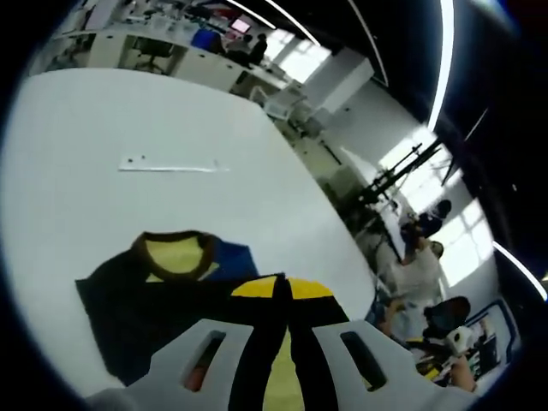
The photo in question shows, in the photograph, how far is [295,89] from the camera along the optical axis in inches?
79.27

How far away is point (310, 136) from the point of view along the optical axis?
3339 mm

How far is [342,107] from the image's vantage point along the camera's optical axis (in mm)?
4288

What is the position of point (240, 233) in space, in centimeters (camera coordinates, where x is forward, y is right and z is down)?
(37.4, -8.7, 6.8)

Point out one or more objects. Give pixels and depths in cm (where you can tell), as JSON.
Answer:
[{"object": "garment", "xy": [171, 291]}, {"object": "thin pale strip", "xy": [171, 169], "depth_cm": 34.8}]

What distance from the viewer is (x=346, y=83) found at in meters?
3.233

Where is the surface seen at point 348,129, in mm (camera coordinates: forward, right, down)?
(4283, 1781, -1881)

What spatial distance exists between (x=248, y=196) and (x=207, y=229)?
16.3cm

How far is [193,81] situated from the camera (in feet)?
5.389

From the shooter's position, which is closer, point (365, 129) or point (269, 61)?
point (365, 129)

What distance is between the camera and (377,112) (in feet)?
12.373

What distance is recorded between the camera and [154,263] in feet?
0.699

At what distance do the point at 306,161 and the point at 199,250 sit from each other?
309.8cm

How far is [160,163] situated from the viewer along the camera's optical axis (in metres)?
0.333

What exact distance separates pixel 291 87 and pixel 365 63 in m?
2.500

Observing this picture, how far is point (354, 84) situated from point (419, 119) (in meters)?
1.837

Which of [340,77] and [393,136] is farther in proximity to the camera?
[393,136]

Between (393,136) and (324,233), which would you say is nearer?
(324,233)
